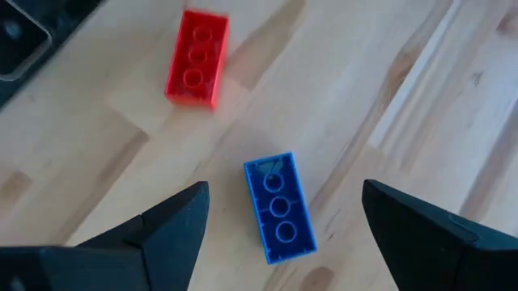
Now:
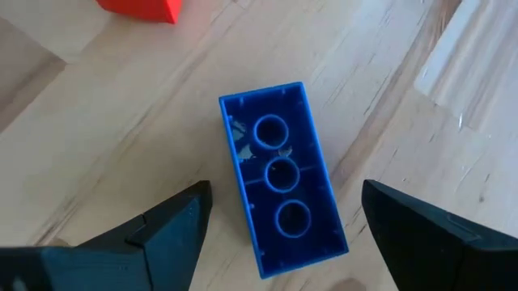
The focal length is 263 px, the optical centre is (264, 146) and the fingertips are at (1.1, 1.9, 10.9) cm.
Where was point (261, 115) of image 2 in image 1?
[268, 173]
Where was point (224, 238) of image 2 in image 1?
[246, 243]
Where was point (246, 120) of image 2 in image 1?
[259, 175]
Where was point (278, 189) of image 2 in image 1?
[277, 215]
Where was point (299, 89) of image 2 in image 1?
[289, 157]
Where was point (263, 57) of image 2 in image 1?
[267, 131]
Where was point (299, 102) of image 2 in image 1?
[290, 164]
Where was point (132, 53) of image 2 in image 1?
[187, 129]
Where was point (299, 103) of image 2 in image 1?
[289, 165]
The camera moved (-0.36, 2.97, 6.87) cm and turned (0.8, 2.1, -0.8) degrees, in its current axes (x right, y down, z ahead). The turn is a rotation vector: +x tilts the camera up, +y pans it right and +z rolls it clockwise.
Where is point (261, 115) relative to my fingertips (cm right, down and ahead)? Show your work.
Match in image 1: (268, 173)
Lens distortion: small
Without the rotation = (268, 173) rotated by (-0.8, -2.1, 0.8) degrees = (258, 177)
Shift in y = 177 - 115 = 62 px
Pixels from centre = 177 - 146 = 31 px
Depth = (focal length * move down - pixels from centre * move ahead) / shift = (263 * 2.97 - 31 * 6.87) / 62 = (781.11 - 212.97) / 62 = 568.14 / 62 = 9.2 cm
Right of the camera = (x - centre x) * depth / focal length = (261 - 264) * 9.2 / 263 = -0.1 cm
Down from the camera = (y - centre y) * depth / focal length = (115 - 146) * 9.2 / 263 = -1.1 cm
From the fingertips = (right, down, depth) - fingertips = (-0.1, -1.1, 9.2) - (1.1, 1.9, 10.9) = (-1.2, -3.0, -1.7) cm
Between the fingers? no
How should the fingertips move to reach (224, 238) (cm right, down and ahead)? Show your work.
Match in image 1: (246, 243)
Lens distortion: small, but the parallax is too slight for a reliable depth
Depth by eye: about 10.4 cm
Right of the camera = (x - centre x) * depth / focal length = (224 - 264) * 10.4 / 263 = -1.6 cm
Down from the camera = (y - centre y) * depth / focal length = (238 - 146) * 10.4 / 263 = 3.6 cm
From the fingertips = (right, down, depth) - fingertips = (-1.6, 3.6, 10.4) - (1.1, 1.9, 10.9) = (-2.7, 1.7, -0.5) cm
Between the fingers? maybe
